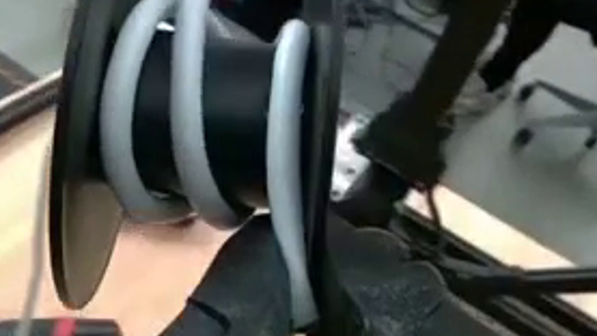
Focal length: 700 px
Let me know whether the spot at pixel [33, 158] is farther from the camera than 200 centimeters.
no
Is the spot at pixel [158, 14] less than 5 centimeters from the camera?
no
what depth is the spot at pixel [257, 319] at
7.1 centimeters or so.
dist the spot at pixel [33, 158] to the spot at pixel [257, 319]?
Straight line: 70.7 centimeters.
